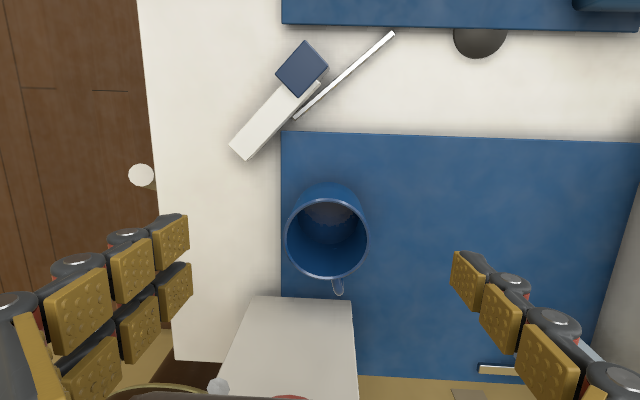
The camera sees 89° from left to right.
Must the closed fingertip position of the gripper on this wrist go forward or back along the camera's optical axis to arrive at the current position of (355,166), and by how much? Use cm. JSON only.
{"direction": "forward", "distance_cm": 24.0}

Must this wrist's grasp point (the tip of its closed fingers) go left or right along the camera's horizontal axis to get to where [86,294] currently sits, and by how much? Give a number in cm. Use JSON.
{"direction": "left", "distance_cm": 7.0}

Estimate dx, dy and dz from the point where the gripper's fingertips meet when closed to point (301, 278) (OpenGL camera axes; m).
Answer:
(-0.026, -0.078, -0.285)

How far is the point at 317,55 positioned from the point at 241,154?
0.14 m

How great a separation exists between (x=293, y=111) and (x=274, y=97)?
0.03 m

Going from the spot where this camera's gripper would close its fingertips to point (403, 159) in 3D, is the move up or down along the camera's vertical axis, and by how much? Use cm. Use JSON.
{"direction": "up", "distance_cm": 8.1}

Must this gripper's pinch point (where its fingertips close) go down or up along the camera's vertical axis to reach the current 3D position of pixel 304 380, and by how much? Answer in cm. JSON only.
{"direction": "down", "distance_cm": 14.6}

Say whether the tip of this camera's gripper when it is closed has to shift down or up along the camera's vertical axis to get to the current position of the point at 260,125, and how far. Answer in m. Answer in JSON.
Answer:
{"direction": "up", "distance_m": 0.119}

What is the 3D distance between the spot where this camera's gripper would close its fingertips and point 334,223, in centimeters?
25.6

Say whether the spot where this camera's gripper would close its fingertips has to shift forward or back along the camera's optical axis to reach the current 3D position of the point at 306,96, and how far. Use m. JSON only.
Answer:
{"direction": "forward", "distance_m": 0.205}

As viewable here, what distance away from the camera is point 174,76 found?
1.329 ft

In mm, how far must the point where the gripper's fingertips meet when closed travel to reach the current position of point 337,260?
220

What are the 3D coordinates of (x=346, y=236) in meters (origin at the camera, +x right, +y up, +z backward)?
(0.035, -0.048, -0.426)

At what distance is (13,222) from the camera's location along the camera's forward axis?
139.7 cm

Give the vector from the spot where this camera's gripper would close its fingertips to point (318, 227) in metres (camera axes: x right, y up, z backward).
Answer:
(-0.002, -0.005, -0.258)

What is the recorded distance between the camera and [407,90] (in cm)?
39.8

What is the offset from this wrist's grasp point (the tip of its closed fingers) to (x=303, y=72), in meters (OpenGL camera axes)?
(-0.018, 0.172, -0.193)

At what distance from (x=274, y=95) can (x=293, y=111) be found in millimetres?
28

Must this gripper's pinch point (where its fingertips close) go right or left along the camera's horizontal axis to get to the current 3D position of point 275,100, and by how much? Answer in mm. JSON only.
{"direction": "left", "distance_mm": 51}

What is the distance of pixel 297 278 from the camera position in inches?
17.79
